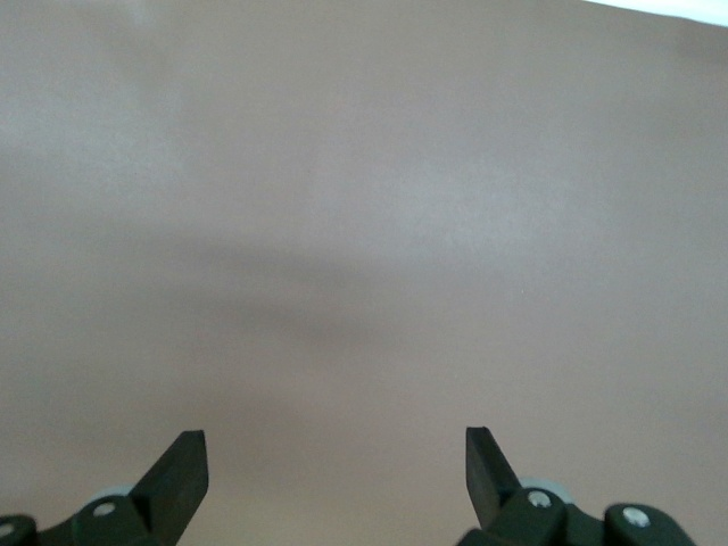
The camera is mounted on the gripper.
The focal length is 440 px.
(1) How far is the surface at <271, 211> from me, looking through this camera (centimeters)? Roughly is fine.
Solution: 61 centimeters
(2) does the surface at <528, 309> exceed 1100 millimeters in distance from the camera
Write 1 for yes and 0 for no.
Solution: 0
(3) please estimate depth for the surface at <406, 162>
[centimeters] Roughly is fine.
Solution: 59 centimeters
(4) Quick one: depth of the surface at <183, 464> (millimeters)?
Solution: 131 millimeters
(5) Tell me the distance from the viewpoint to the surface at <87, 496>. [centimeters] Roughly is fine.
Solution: 68 centimeters
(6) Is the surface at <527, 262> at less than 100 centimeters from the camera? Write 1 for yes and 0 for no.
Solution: 1
